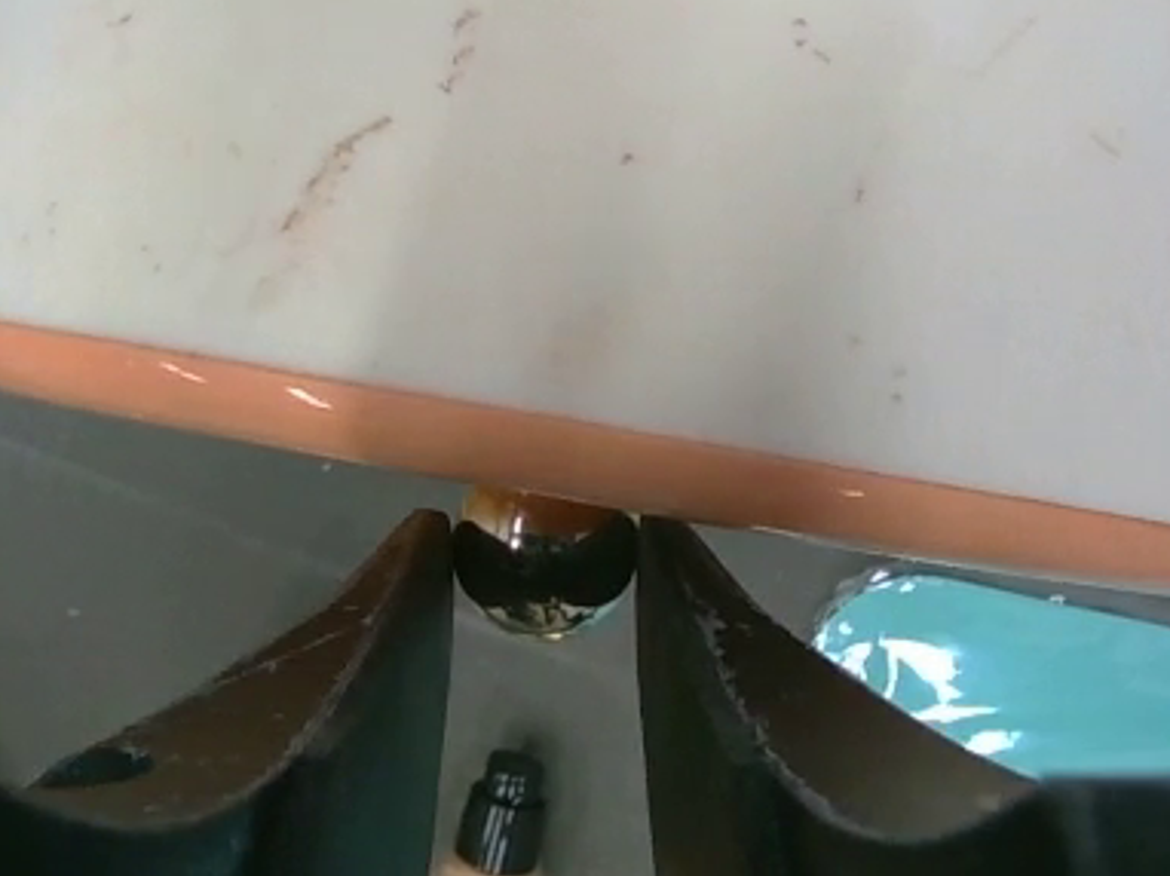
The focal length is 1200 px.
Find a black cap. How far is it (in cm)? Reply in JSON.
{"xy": [500, 834], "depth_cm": 33.2}
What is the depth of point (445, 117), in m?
0.11
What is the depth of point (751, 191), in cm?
10.5
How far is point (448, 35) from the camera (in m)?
0.11
